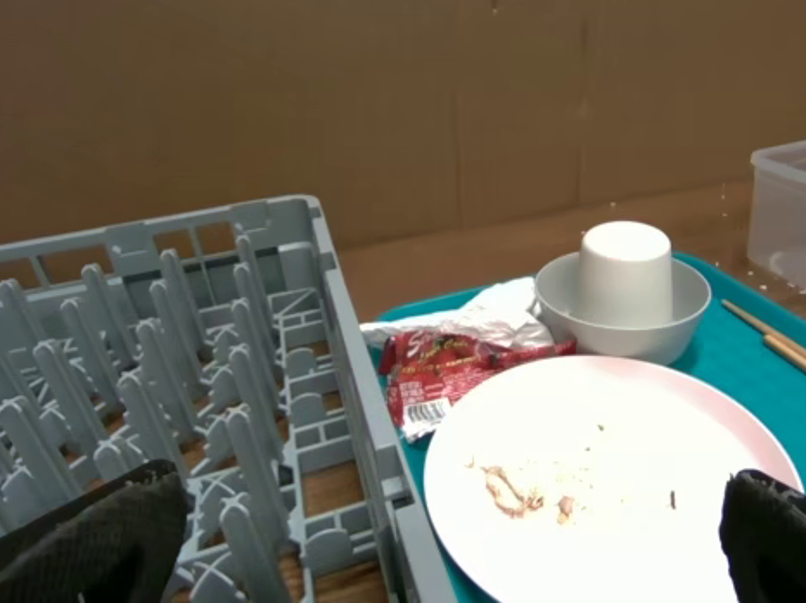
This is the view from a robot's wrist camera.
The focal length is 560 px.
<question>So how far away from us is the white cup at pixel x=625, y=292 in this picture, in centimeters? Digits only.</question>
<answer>36.2</answer>
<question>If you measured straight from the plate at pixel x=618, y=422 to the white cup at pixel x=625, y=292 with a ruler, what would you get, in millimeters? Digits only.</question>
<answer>84</answer>
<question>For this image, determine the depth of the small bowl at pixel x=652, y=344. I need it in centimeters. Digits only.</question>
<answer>35.4</answer>
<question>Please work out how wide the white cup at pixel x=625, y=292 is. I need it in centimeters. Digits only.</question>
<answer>5.8</answer>
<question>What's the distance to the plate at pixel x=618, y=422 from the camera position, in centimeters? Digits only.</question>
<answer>33.0</answer>
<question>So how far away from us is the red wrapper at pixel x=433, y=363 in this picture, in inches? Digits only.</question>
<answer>14.0</answer>
